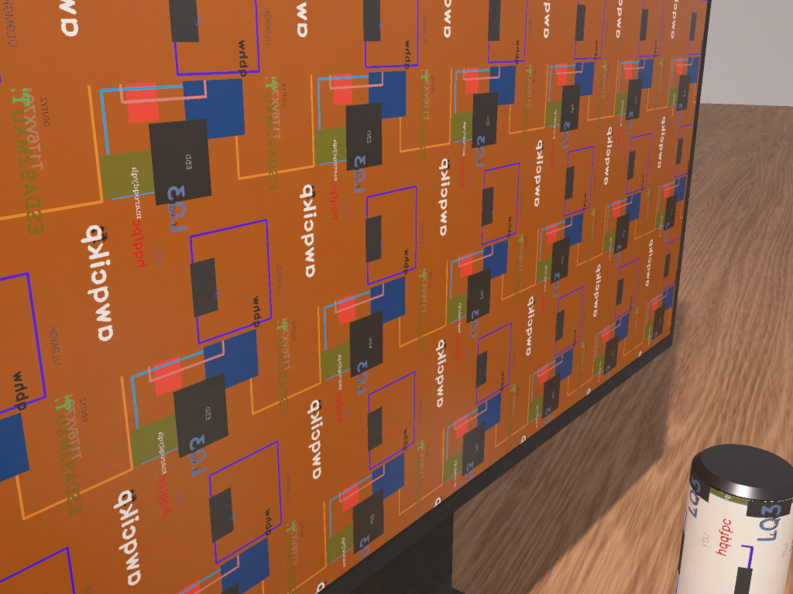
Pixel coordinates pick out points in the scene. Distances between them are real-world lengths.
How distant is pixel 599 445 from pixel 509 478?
104mm

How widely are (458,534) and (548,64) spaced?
1.176 feet

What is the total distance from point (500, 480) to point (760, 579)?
269 mm

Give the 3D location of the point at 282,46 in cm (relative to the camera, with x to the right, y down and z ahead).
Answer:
(-3.3, -7.2, 23.0)

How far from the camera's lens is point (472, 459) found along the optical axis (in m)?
0.37

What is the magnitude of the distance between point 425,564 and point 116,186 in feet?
0.80

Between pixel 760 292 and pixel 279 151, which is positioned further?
pixel 760 292

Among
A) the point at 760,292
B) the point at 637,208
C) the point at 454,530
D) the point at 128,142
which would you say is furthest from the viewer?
the point at 760,292

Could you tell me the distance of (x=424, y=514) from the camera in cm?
34.4

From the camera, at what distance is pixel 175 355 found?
0.728 ft

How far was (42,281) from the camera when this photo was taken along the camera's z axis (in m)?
0.19

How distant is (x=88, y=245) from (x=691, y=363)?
807 millimetres

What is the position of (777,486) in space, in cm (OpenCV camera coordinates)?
(18.6, 9.3, 39.2)

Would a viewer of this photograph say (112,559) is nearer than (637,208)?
Yes

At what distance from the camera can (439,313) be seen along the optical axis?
322 mm

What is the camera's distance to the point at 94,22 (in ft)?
0.61

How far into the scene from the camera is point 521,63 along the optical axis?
334 mm

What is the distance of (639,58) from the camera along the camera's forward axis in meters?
0.42

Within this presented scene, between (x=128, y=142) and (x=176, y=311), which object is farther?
(x=176, y=311)

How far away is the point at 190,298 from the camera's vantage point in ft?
0.73

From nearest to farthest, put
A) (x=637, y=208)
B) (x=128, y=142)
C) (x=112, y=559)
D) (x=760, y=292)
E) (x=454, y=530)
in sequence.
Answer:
(x=128, y=142), (x=112, y=559), (x=637, y=208), (x=454, y=530), (x=760, y=292)

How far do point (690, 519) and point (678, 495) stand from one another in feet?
0.74

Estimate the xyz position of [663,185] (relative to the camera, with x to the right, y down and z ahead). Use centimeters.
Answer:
(16.2, -6.8, 48.8)
